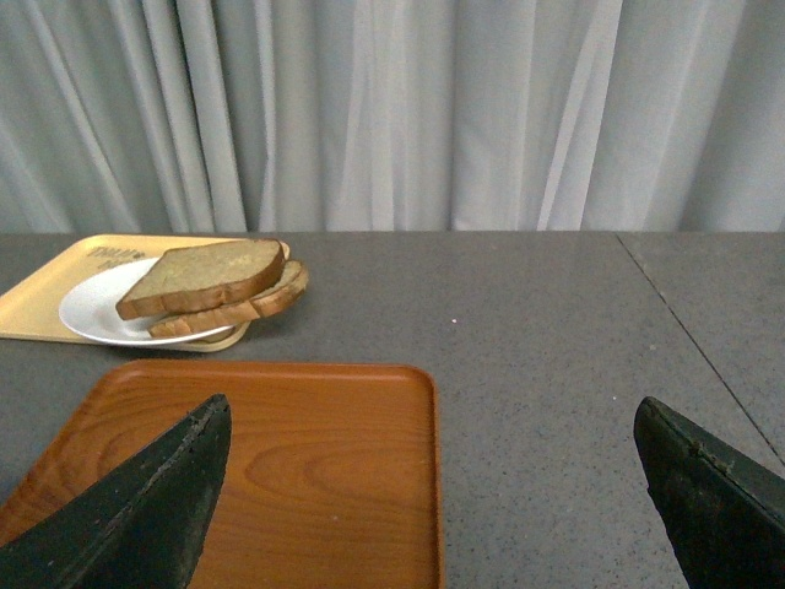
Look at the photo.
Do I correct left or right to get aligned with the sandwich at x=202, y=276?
left
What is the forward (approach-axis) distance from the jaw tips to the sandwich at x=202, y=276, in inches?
around 13.5 inches
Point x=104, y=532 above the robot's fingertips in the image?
no
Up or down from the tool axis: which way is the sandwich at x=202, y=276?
down
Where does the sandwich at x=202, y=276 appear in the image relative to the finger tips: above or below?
above
